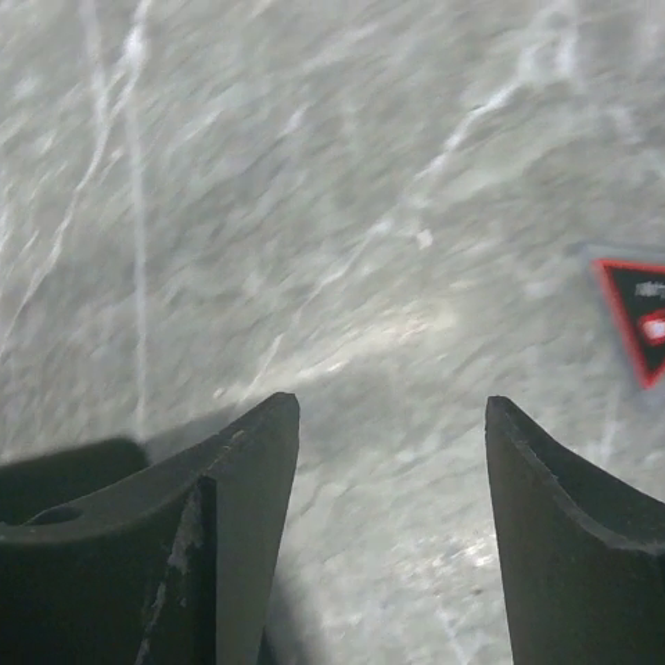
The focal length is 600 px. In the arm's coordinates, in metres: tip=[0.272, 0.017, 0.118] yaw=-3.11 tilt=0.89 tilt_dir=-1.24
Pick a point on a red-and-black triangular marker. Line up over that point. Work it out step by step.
Red-and-black triangular marker: at (661, 317)
Where the gripper would land: (490, 366)
Error right in the image ≈ 0.066 m
Error up in the image ≈ 0.020 m
Image right, in the arm's axes = (cos(yaw), sin(yaw)) = (cos(-3.11), sin(-3.11)) = (-1.000, -0.032)
Image up, in the arm's axes = (-sin(yaw), cos(yaw)) = (0.032, -1.000)
Move = error right · image right + error up · image up = 0.066 · (-1.000, -0.032) + 0.020 · (0.032, -1.000) = (-0.065, -0.022) m
New position = tip + move = (0.272, 0.017) + (-0.065, -0.022) = (0.207, -0.005) m
Distance to move = √((-0.065)² + (-0.022)²) = 0.069 m
Lined up before moving (within 0.02 m)? 0.069 ≥ 0.02, so no
